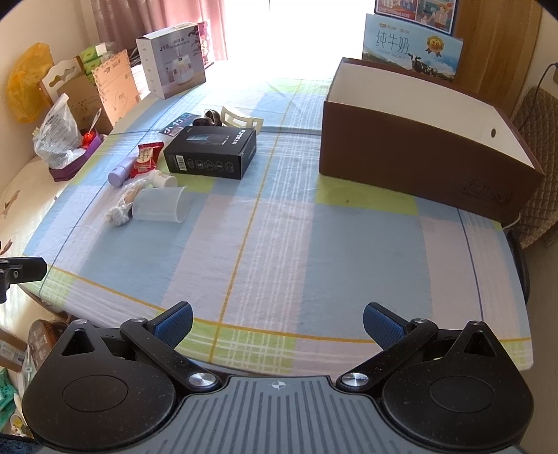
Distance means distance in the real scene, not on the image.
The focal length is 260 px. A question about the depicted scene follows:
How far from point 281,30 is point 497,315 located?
185.3 centimetres

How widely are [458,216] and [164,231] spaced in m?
0.41

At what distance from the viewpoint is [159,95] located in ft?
1.84

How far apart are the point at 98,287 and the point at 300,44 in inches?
71.48

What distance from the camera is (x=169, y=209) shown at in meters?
0.30

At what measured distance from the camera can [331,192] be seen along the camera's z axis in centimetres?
34.2

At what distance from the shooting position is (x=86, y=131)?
0.95 metres

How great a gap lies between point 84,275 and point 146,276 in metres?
0.10

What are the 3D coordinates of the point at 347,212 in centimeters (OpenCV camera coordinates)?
(8.8, -3.7, 32.1)

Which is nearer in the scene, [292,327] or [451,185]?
[292,327]

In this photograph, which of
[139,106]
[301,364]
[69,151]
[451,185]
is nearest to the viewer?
[301,364]

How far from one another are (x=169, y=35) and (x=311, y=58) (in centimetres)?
137.2

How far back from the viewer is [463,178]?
0.28 metres

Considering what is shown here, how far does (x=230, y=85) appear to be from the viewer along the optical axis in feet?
1.87

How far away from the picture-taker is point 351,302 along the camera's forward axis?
250mm

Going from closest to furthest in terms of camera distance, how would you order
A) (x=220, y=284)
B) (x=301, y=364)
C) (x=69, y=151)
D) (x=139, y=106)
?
(x=301, y=364) → (x=220, y=284) → (x=139, y=106) → (x=69, y=151)

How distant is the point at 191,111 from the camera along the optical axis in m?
0.50

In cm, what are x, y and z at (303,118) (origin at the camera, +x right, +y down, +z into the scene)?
(5.0, -23.5, 45.9)

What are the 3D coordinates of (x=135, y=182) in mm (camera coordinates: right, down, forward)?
(-209, -88, 337)

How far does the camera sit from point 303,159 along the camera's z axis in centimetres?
38.7

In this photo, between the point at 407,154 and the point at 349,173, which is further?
the point at 349,173

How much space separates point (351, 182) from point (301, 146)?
113 mm

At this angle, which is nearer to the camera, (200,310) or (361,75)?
(200,310)
